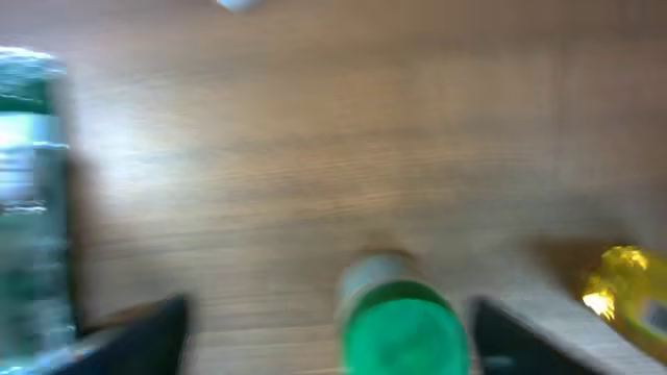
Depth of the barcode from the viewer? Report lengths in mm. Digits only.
189
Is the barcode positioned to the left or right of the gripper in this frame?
right
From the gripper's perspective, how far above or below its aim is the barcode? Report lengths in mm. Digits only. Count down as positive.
+71
